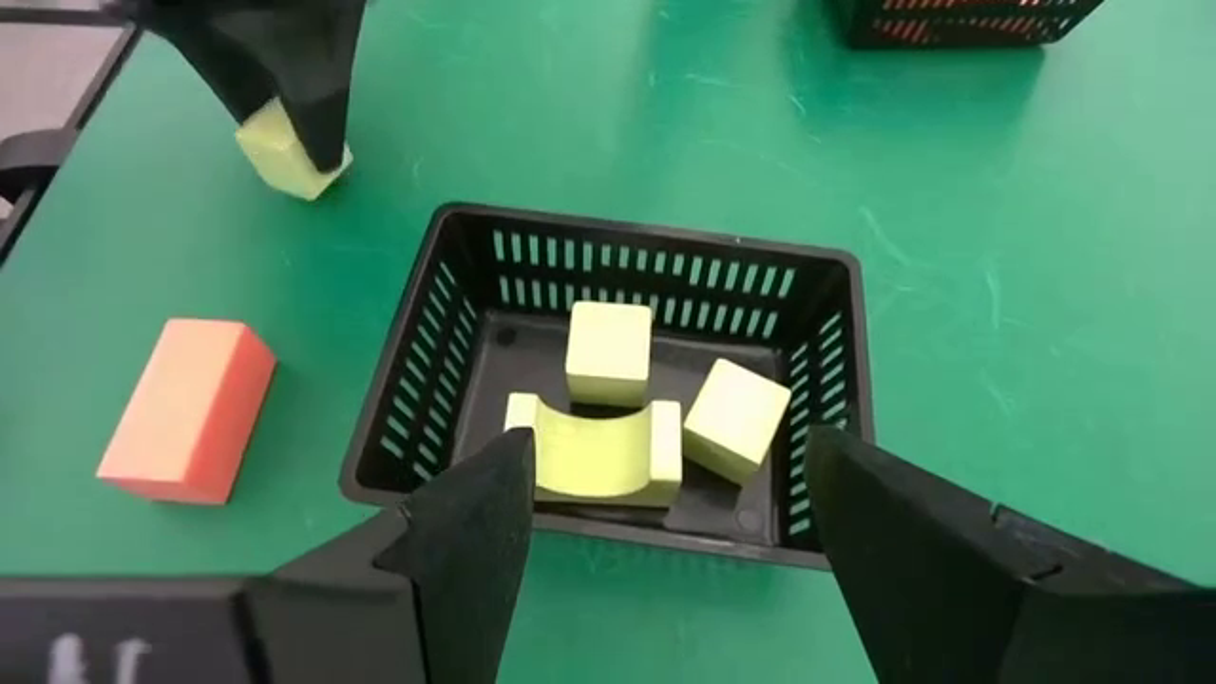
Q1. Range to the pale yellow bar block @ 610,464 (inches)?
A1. Looks like 8.4 inches.

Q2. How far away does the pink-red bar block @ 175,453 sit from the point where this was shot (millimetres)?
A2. 199 millimetres, roughly.

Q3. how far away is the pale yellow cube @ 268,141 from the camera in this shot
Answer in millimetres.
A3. Maybe 252 millimetres.

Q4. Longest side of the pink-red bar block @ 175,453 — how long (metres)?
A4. Somewhere around 0.064 metres.

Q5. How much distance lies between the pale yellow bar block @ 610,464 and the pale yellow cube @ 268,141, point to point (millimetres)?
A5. 192 millimetres

